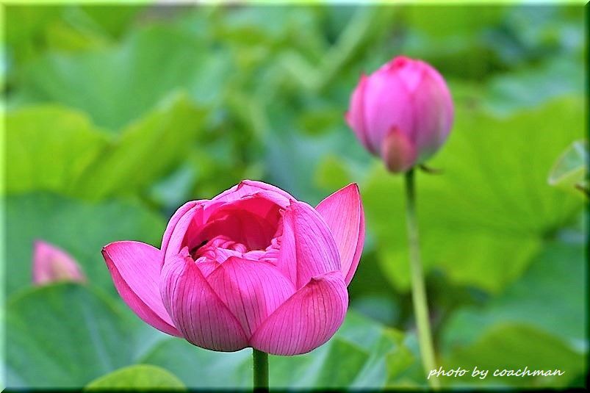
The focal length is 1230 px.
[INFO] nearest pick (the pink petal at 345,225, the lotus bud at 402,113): The pink petal
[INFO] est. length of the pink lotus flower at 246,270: 14.6 centimeters
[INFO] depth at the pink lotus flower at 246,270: 72.2 centimeters
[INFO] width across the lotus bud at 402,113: 8.7 centimeters
